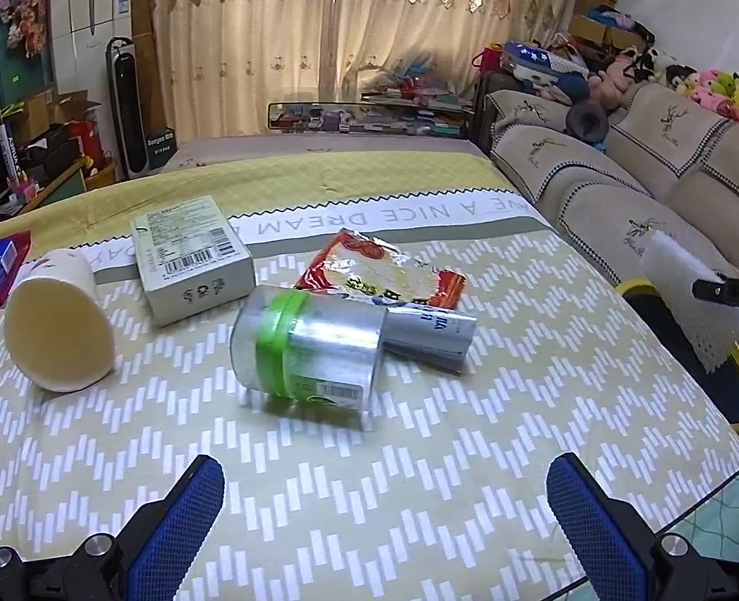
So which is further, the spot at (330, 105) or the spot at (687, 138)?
I think the spot at (330, 105).
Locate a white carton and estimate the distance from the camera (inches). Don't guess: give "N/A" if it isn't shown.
(193, 257), 9.7 inches
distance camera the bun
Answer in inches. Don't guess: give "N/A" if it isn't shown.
N/A
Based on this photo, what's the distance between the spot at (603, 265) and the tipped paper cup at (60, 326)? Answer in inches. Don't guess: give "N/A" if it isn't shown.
It's about 52.4 inches.
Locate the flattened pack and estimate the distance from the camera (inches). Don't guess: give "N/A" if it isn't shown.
(430, 332), 8.5 inches
